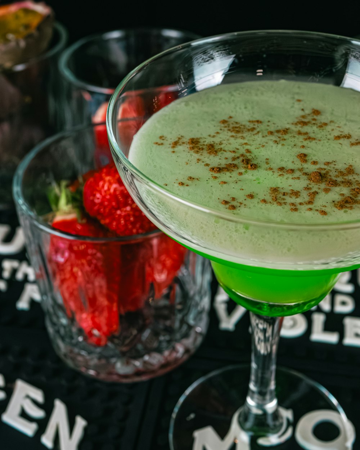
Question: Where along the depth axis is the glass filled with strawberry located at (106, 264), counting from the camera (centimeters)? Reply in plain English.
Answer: From the viewpoint of this photo, the glass filled with strawberry located at (106, 264) is 33.3cm away.

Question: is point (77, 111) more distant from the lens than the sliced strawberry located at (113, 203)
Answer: Yes.

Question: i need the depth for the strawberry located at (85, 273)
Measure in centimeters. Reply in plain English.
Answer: The strawberry located at (85, 273) appears at a camera distance of 33.7cm.

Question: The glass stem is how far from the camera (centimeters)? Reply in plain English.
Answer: The glass stem appears at a camera distance of 35.0cm.

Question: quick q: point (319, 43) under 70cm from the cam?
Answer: Yes.

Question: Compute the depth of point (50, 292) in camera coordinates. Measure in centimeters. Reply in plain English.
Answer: From the lens, point (50, 292) is about 35.2cm away.

